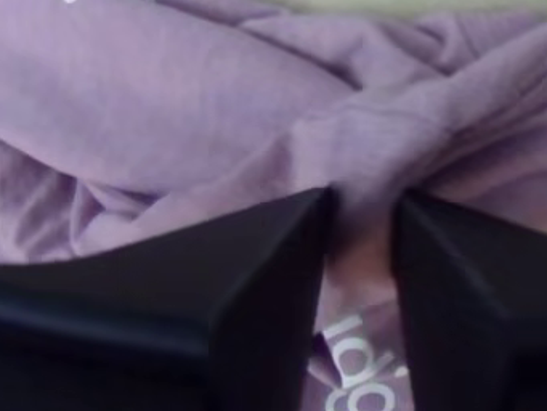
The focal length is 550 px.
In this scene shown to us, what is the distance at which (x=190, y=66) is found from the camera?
0.466 ft

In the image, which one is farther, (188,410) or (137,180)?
(137,180)

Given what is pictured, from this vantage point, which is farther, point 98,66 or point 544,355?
point 98,66

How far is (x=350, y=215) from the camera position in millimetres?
108

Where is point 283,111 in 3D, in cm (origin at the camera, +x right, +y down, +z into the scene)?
(0.2, -2.3, 13.3)

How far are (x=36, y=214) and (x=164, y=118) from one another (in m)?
0.07

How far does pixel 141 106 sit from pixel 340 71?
58 mm

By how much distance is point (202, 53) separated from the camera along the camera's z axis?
140mm

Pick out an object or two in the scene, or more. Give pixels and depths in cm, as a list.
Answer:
- t-shirt (156, 89): 14.7 cm

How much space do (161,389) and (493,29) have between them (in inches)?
4.48

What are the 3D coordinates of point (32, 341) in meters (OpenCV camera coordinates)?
(-0.020, 0.012, 0.043)

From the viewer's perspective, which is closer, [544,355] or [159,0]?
[544,355]

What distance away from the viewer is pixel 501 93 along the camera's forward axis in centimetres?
9.6

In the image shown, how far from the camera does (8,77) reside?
17.5 centimetres

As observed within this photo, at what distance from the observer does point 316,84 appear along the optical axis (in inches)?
5.07

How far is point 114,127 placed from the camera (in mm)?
156

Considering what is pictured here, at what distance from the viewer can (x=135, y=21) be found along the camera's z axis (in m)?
0.15
